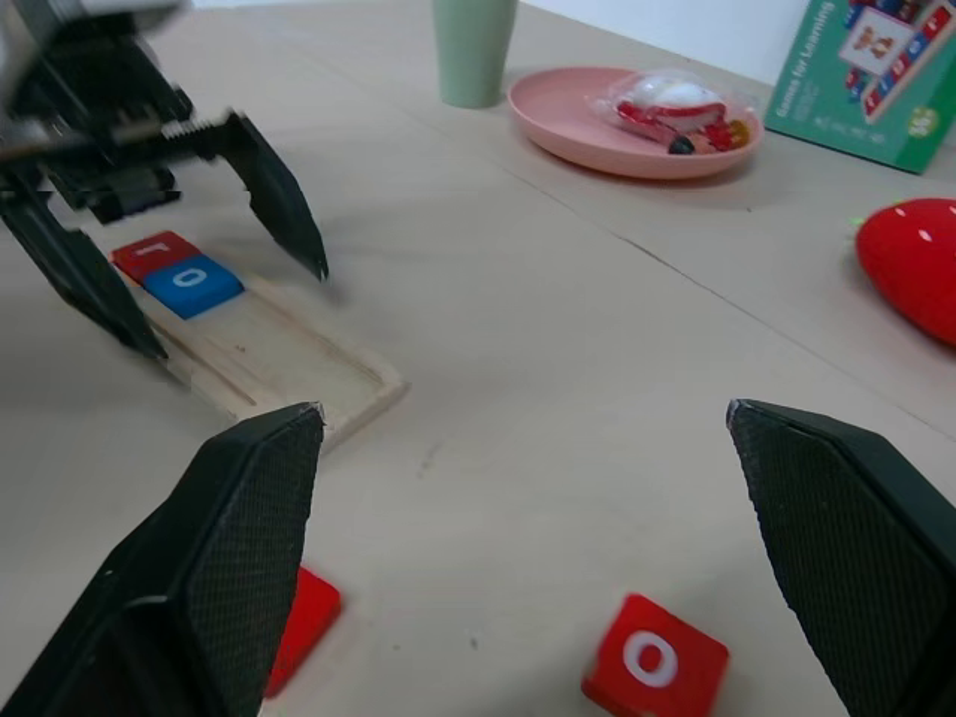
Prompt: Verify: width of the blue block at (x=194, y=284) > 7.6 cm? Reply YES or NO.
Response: NO

